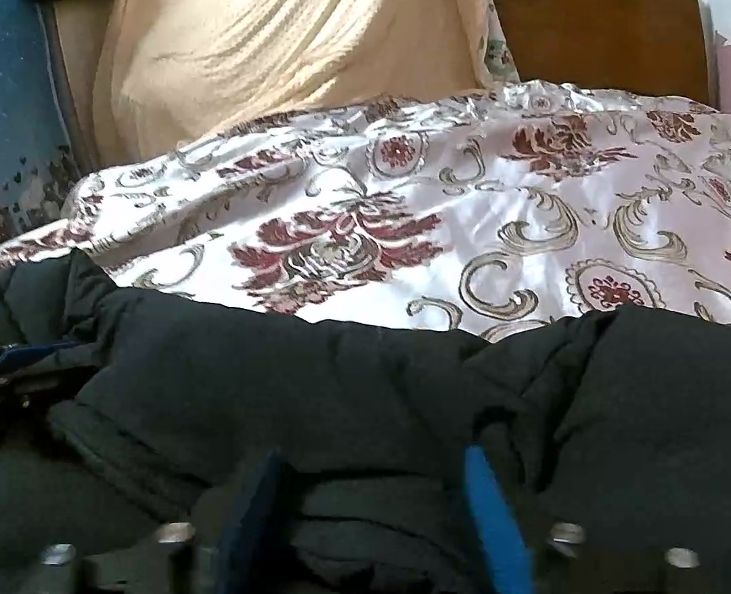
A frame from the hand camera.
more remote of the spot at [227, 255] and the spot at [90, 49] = the spot at [90, 49]
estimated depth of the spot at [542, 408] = 117 millimetres
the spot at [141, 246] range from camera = 357 millimetres
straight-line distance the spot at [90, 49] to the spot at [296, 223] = 1276 millimetres
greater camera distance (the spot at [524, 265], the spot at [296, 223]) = the spot at [296, 223]
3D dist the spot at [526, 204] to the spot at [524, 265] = 96 millimetres
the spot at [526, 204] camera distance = 312 millimetres
